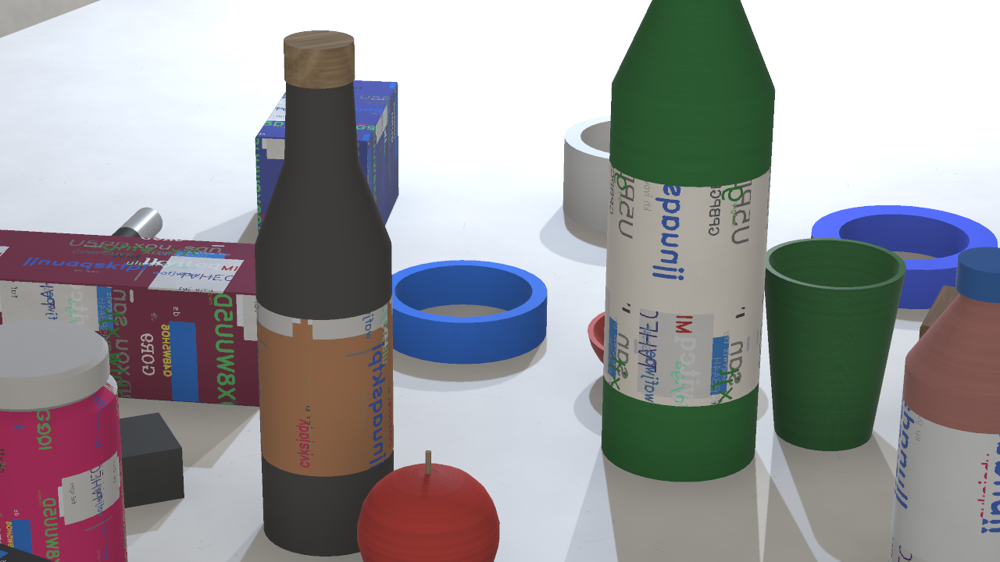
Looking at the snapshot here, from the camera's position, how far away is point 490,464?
3.649 ft

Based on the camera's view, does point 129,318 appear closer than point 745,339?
No

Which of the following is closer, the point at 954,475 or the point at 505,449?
the point at 954,475

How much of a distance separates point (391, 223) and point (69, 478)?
52.3cm

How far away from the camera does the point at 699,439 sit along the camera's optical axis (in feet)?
3.571

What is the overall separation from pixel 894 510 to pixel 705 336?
135mm

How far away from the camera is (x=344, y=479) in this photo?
3.319 ft

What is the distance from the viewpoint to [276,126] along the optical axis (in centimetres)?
135.6

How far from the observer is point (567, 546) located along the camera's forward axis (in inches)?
40.74

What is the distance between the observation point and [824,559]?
3.366 feet

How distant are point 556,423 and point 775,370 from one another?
0.375 ft

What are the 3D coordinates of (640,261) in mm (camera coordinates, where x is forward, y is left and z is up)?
(1063, -65, 9)

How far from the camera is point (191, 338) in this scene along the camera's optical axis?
1.161 meters

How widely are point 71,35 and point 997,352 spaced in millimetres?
1065

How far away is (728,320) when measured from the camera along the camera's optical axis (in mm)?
1070

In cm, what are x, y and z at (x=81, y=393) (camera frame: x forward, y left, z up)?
(92.1, 16.9, -4.5)

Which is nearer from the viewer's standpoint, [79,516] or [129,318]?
[79,516]

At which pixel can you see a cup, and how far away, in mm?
(829, 337), 1099 mm
